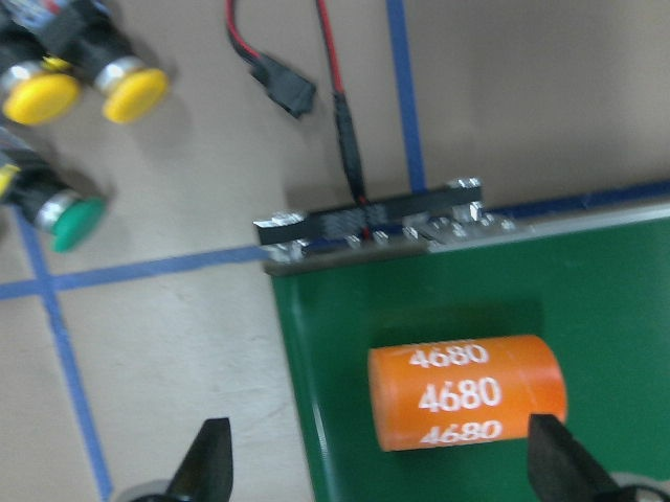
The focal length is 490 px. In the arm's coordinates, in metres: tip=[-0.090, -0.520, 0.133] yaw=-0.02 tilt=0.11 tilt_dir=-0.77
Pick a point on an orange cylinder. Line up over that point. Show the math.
Orange cylinder: at (462, 391)
Spot straight below the gripper: (350, 336)
Gap right in the picture ≈ 0.045 m
Gap up in the picture ≈ -0.015 m
Picture right, in the arm's axes = (cos(yaw), sin(yaw)) = (cos(-0.02), sin(-0.02)) = (1.000, -0.020)
Picture up, in the arm's axes = (-sin(yaw), cos(yaw)) = (0.020, 1.000)
Move = gap right × picture right + gap up × picture up = 0.045 × (1.000, -0.020) + (-0.015) × (0.020, 1.000) = (0.045, -0.016) m
Goal = tip + move = (-0.090, -0.520) + (0.045, -0.016) = (-0.045, -0.536) m
Distance to move = √(0.045² + (-0.016)²) = 0.048 m
Lined up already (within 0.02 m)? 0.048 ≥ 0.02, so no
